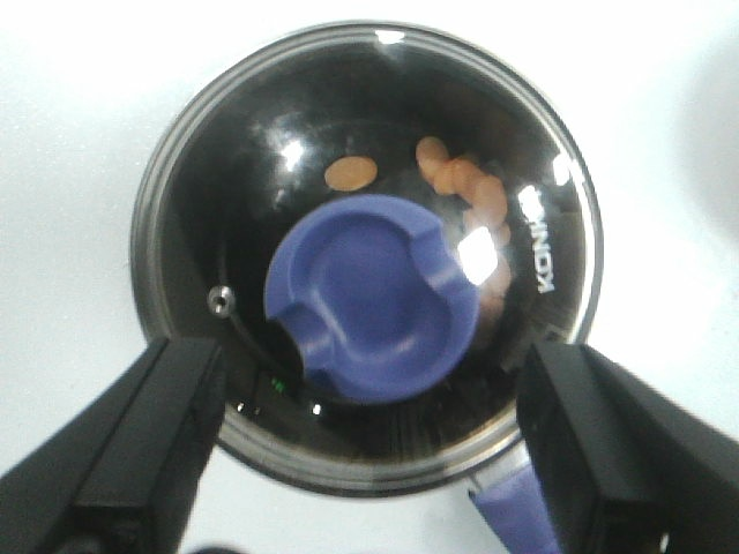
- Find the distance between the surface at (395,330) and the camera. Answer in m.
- ~0.166 m
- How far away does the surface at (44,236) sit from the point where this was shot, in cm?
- ~29.6 cm
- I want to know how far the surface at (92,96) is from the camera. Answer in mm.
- ~291 mm
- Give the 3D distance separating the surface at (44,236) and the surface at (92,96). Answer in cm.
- ~7.6 cm
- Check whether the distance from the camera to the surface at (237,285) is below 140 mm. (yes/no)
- no
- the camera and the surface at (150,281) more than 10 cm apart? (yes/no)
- yes
